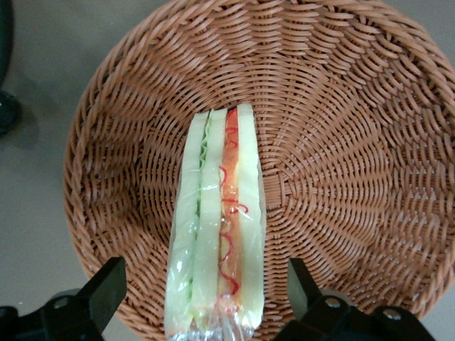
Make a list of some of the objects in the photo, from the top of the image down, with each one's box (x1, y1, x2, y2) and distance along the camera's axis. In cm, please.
1. brown wicker basket: [64, 0, 455, 340], 22.2 cm
2. wrapped sandwich: [164, 104, 265, 340], 13.7 cm

